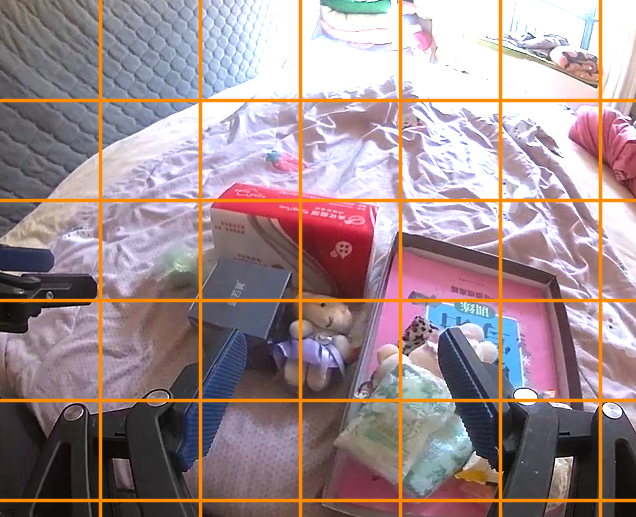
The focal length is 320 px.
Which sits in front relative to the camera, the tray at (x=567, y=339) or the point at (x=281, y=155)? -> the tray at (x=567, y=339)
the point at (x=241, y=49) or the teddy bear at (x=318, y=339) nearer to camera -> the teddy bear at (x=318, y=339)
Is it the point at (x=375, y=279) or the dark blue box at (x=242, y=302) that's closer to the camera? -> the dark blue box at (x=242, y=302)
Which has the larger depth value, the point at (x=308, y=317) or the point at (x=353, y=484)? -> the point at (x=308, y=317)
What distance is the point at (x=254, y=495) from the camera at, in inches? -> 7.9 inches
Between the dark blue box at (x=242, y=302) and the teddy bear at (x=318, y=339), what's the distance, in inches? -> 3.0 inches
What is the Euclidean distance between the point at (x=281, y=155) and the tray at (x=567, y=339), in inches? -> 21.0 inches
